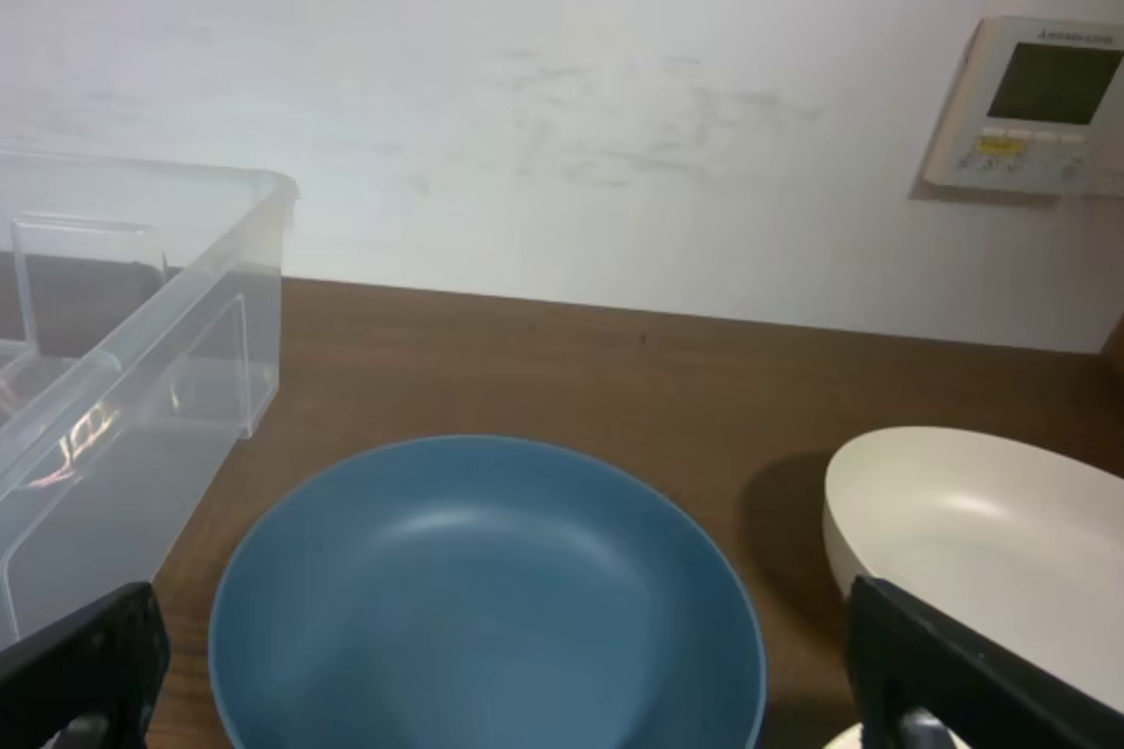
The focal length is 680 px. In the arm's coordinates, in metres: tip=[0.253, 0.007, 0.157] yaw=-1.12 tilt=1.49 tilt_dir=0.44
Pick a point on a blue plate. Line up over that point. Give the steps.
Blue plate: pixel (479, 600)
Going straight down, the gripper lands: below the picture
Error right in the picture ~ 0.008 m
Error up in the picture ~ 0.157 m
Picture right, in the arm's axes = (cos(yaw), sin(yaw)) = (cos(-1.12), sin(-1.12)) = (0.436, -0.900)
Picture up, in the arm's axes = (-sin(yaw), cos(yaw)) = (0.900, 0.436)
Move = error right * picture right + error up * picture up = 0.008 * (0.436, -0.900) + 0.157 * (0.900, 0.436) = (0.145, 0.061) m
Target = tip + move = (0.253, 0.007) + (0.145, 0.061) = (0.398, 0.068) m
Length of the move = sqrt(0.145**2 + 0.061**2) = 0.157 m
Lined up already (within 0.02 m)? 0.157 >= 0.02, so no
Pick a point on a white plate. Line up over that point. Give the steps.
White plate: pixel (1010, 533)
Going straight down, the gripper lands: below the picture
Error right in the picture ~ 0.309 m
Error up in the picture ~ 0.223 m
Picture right, in the arm's axes = (cos(yaw), sin(yaw)) = (cos(-1.12), sin(-1.12)) = (0.436, -0.900)
Picture up, in the arm's axes = (-sin(yaw), cos(yaw)) = (0.900, 0.436)
Move = error right * picture right + error up * picture up = 0.309 * (0.436, -0.900) + 0.223 * (0.900, 0.436) = (0.335, -0.181) m
Target = tip + move = (0.253, 0.007) + (0.335, -0.181) = (0.588, -0.174) m
Length of the move = sqrt(0.335**2 + (-0.181)**2) = 0.381 m
Lined up already (within 0.02 m)? 0.381 >= 0.02, so no
